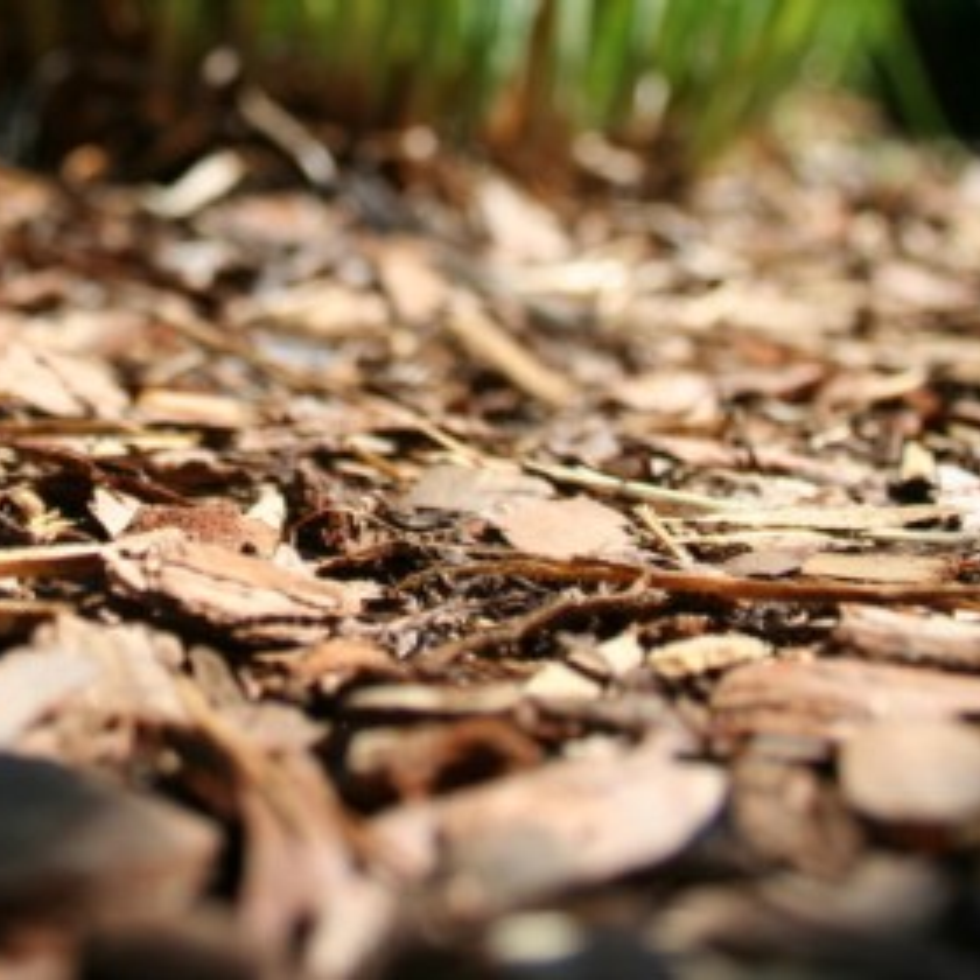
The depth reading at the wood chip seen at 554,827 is 8.9 in.
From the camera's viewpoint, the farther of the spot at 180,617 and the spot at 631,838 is the spot at 180,617.
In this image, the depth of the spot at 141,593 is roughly 11.1 in.
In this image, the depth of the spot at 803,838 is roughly 8.9 in.
